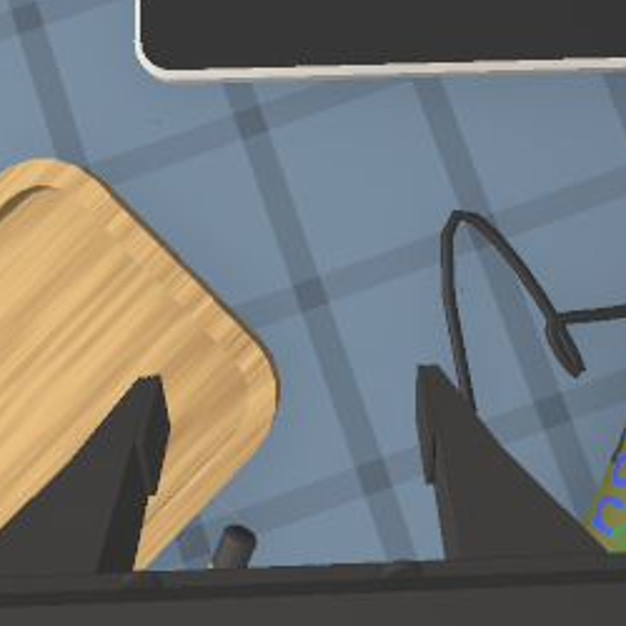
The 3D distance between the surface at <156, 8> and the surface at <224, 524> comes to 5.1 in.
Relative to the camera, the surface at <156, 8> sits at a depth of 7.1 in.
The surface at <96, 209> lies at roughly 7.2 in from the camera.
